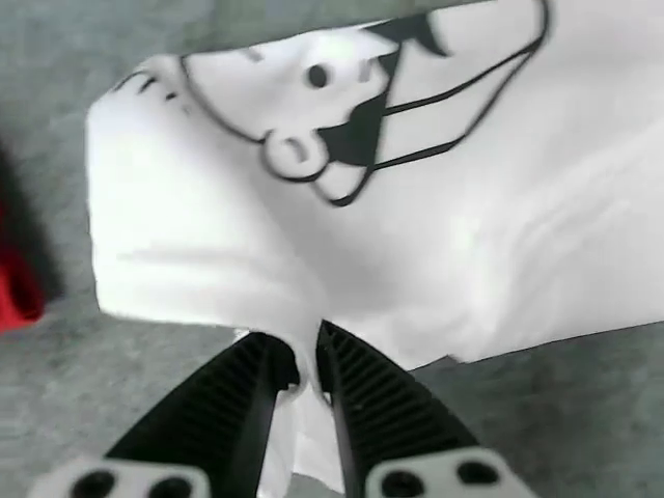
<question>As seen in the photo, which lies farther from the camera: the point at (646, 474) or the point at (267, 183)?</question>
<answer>The point at (646, 474)</answer>
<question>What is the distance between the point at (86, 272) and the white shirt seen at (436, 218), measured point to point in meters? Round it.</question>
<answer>0.15 meters</answer>
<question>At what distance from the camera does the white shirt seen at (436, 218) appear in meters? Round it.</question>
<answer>0.18 meters</answer>
